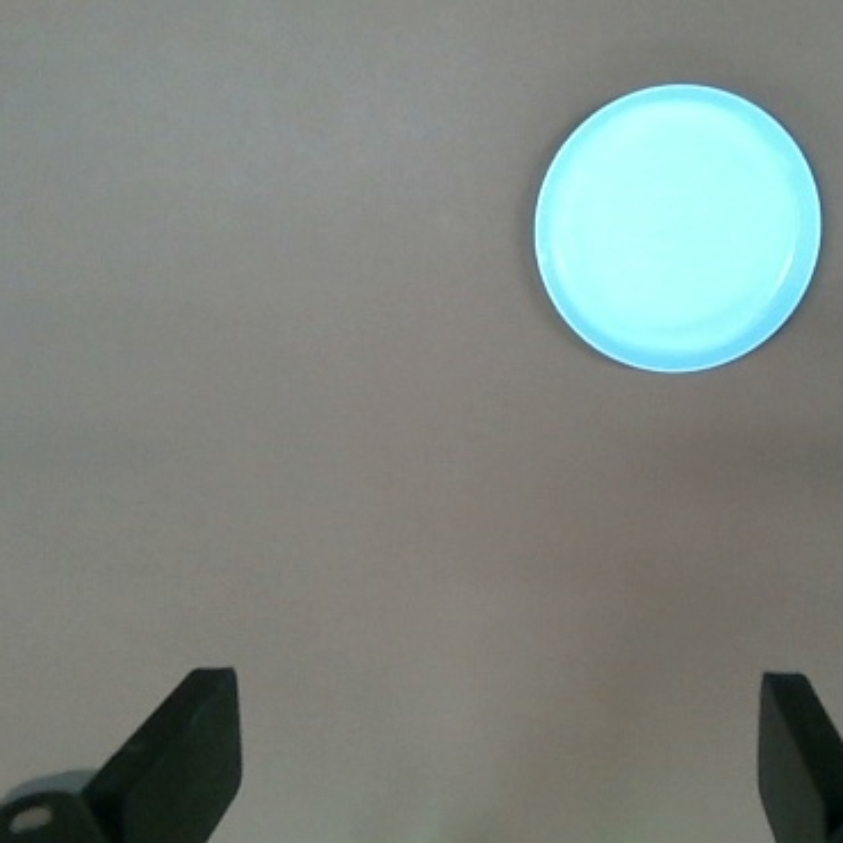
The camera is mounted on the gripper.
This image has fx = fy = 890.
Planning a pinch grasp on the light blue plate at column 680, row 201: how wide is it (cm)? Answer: about 18.5 cm
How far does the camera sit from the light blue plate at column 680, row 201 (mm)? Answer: about 583 mm
